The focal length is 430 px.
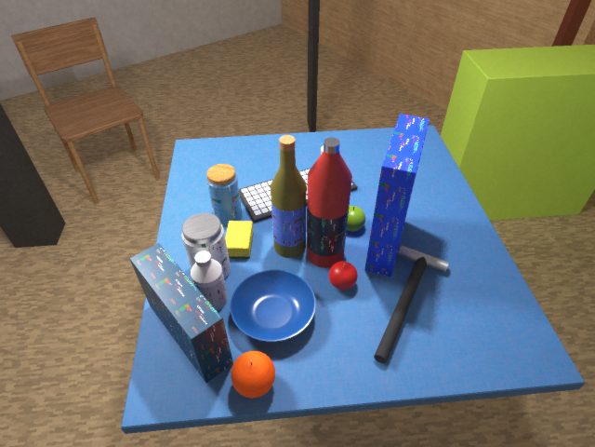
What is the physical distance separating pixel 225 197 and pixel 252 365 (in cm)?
41.6

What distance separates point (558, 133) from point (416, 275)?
154.9 centimetres

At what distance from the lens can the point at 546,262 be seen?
2.19m

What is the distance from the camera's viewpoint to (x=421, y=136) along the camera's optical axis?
2.724ft

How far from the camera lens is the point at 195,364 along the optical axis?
774 millimetres

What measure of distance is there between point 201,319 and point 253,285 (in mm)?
225

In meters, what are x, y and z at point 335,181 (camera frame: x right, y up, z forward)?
(0.071, 0.080, 0.809)

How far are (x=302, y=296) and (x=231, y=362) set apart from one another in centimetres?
19.8

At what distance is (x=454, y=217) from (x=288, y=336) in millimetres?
551

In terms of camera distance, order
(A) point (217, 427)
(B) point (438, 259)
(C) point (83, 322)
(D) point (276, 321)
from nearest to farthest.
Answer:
(D) point (276, 321) → (B) point (438, 259) → (A) point (217, 427) → (C) point (83, 322)

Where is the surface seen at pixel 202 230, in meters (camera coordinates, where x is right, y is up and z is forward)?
(-0.191, -0.014, 0.860)

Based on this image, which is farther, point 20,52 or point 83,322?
point 20,52

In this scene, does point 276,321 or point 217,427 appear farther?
point 217,427

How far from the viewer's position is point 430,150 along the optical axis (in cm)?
129.9

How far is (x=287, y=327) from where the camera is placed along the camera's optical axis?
863 millimetres

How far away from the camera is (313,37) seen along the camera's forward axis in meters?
2.49

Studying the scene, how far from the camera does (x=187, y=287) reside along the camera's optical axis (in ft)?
2.46

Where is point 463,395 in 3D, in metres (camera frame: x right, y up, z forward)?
(0.299, -0.309, 0.771)

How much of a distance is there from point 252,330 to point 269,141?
26.70 inches

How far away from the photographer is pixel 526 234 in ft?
7.63

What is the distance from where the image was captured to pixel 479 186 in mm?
2208

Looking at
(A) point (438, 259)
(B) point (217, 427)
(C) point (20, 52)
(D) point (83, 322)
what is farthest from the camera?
(C) point (20, 52)
